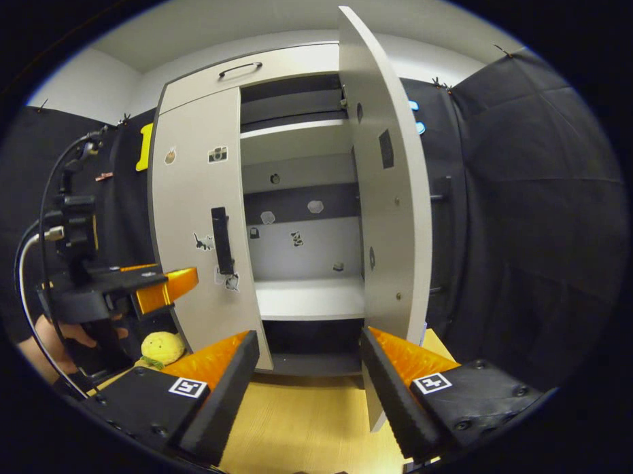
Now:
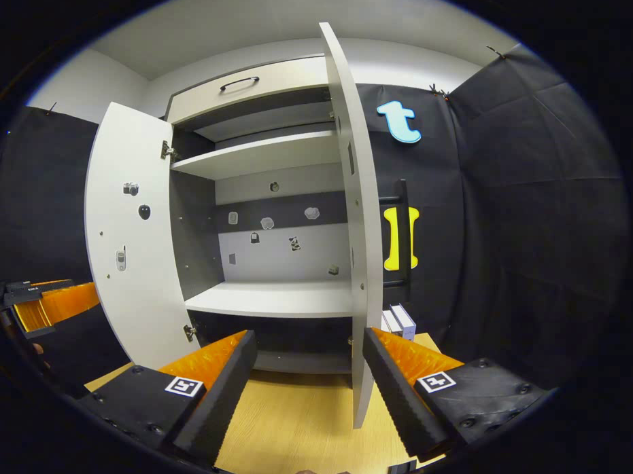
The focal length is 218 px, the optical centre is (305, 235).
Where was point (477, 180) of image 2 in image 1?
[481, 175]
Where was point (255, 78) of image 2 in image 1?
[258, 64]
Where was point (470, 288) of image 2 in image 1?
[473, 284]
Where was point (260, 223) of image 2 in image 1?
[260, 218]
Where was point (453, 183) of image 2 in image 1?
[457, 177]
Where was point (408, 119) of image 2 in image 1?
[413, 111]
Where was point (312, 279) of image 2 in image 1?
[316, 276]
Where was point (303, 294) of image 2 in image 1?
[308, 292]
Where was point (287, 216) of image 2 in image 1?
[289, 210]
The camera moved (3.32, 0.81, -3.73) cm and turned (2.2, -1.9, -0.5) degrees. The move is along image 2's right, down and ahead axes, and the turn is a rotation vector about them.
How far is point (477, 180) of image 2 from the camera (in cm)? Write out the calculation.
Same point in image 1: (481, 175)
Lens distortion: too large to triangulate
Depth by eye: about 65.1 cm
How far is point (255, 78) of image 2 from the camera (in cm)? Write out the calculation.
Same point in image 1: (258, 64)
Lens distortion: too large to triangulate
Depth by eye: about 42.2 cm
